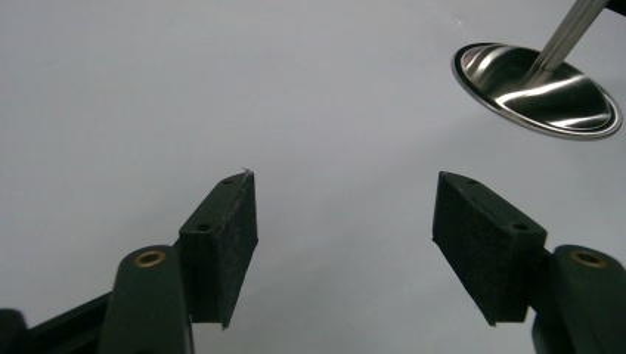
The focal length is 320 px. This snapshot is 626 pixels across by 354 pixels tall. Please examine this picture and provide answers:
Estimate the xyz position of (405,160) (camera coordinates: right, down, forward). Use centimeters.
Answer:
(6.0, -1.1, 20.8)

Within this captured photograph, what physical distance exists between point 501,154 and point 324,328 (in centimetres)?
17.5

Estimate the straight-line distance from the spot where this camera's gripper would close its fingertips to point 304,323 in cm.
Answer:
6.1

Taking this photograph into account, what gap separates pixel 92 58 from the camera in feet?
0.784

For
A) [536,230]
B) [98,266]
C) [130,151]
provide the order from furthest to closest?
[130,151]
[98,266]
[536,230]

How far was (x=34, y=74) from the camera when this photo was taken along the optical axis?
219 mm

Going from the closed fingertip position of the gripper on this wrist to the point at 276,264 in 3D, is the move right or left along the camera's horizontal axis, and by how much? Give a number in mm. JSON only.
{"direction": "left", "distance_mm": 27}

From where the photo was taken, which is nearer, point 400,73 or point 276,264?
point 276,264

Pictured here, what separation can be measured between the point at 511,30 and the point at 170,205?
418mm

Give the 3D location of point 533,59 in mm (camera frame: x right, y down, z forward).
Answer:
(205, -110, 296)

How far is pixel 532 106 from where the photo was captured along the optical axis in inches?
10.25

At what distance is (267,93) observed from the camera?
0.773 feet

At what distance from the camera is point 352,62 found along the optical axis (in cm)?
28.0

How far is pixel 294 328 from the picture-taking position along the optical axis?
13.4 centimetres

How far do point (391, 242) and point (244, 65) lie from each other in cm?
18.0

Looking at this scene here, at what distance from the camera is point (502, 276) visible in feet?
0.230

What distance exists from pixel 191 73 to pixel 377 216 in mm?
175

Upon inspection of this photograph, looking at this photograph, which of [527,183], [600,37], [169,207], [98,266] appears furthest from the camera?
[600,37]

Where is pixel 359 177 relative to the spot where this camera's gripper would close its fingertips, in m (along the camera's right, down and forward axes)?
(0.018, -0.007, 0.080)

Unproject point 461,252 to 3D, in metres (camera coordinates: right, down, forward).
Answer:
(0.040, 0.020, 0.086)

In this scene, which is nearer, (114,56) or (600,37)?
(114,56)

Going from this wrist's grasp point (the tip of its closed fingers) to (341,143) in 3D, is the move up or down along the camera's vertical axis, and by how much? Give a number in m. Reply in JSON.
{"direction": "up", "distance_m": 0.029}

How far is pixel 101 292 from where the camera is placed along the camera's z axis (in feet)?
0.437

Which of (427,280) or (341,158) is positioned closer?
(427,280)

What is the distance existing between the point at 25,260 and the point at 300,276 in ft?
0.392

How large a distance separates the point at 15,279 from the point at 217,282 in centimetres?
12.2

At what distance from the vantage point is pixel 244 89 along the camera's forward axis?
0.774 feet
